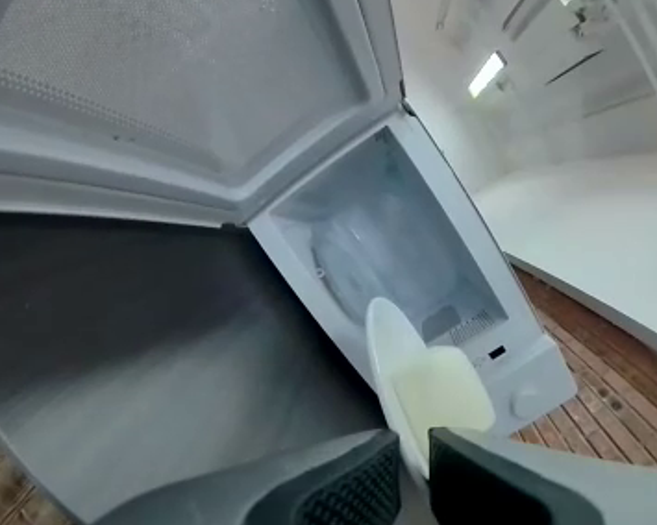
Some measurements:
Q: Estimate the real-world distance between the surface at (472, 226) and the surface at (428, 89).
A: 190.3 inches
Q: Determine whether the surface at (354, 326) or the surface at (326, 102) is closer to the camera.
A: The surface at (326, 102)
Q: Distance from the surface at (491, 200) to the surface at (326, 215)?
A: 134.2 inches
